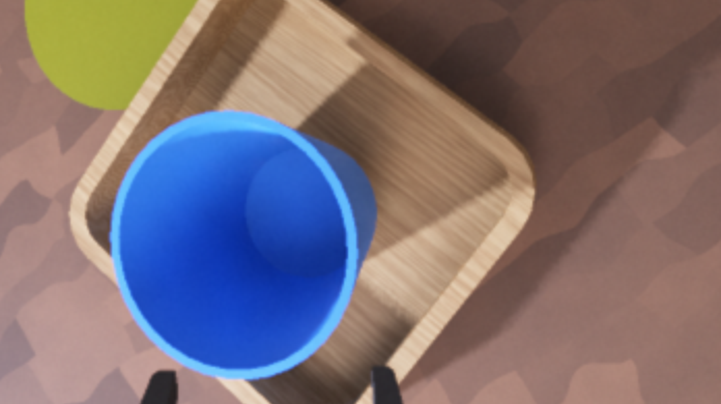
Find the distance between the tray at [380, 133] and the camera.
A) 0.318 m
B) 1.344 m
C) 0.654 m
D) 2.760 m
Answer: A) 0.318 m
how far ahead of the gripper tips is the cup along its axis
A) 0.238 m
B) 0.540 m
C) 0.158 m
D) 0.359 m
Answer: C) 0.158 m
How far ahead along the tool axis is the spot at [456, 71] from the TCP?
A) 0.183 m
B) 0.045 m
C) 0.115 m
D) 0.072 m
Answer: A) 0.183 m
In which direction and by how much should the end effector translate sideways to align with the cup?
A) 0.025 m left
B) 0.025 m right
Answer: A) 0.025 m left
